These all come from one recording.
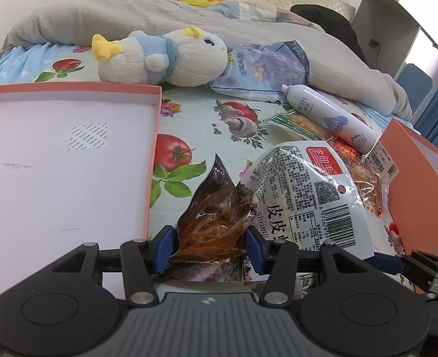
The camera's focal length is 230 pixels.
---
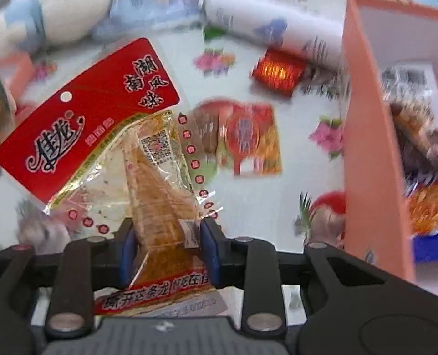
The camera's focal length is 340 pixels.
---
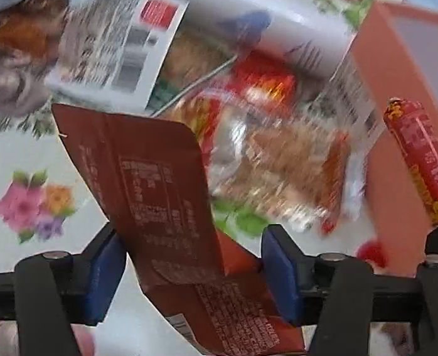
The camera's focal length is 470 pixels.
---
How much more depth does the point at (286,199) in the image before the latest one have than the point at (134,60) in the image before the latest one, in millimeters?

138

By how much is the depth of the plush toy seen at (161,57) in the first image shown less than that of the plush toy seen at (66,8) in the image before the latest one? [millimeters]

108

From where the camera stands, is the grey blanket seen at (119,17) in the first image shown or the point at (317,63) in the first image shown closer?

grey blanket seen at (119,17) in the first image shown

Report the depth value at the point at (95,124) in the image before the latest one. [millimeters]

149

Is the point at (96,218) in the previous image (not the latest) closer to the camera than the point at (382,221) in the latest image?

Yep.

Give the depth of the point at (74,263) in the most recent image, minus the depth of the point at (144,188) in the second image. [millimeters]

-41

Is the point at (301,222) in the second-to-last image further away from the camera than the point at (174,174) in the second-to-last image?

Yep.

